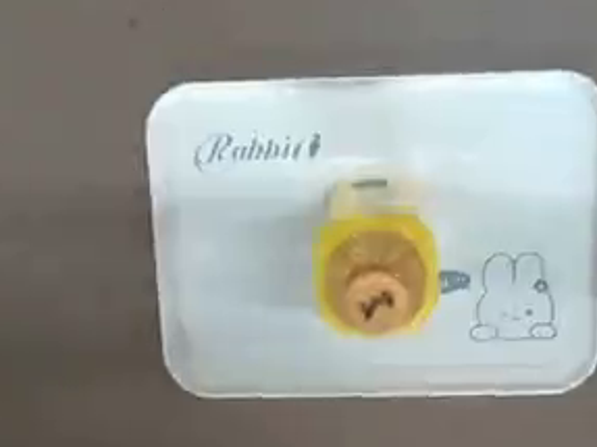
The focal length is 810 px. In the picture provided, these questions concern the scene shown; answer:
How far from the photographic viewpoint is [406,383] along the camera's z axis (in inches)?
22.39

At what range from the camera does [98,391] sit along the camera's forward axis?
59.4cm

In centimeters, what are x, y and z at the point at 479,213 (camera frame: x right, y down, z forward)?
(12.3, -0.7, 54.6)

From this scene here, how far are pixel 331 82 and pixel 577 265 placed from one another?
208 millimetres

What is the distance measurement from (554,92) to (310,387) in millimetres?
263

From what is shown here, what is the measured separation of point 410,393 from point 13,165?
0.32 meters

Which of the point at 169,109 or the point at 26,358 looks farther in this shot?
the point at 26,358

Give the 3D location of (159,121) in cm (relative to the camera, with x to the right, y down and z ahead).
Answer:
(-9.4, -6.8, 55.6)

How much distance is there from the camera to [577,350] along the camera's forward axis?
1.813 ft

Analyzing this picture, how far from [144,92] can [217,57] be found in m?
0.06

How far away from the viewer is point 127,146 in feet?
1.85

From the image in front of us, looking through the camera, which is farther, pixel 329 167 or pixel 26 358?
pixel 26 358

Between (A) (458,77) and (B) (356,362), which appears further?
(B) (356,362)

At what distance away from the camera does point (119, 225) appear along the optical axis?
573 millimetres

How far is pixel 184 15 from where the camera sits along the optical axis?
54.7cm

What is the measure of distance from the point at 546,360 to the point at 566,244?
0.08 m

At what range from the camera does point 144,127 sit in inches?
22.09

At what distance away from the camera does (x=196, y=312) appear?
575 millimetres

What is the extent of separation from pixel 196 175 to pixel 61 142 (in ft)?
0.32

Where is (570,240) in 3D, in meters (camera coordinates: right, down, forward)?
(0.186, 0.012, 0.542)

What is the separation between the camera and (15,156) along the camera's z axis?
0.57 metres
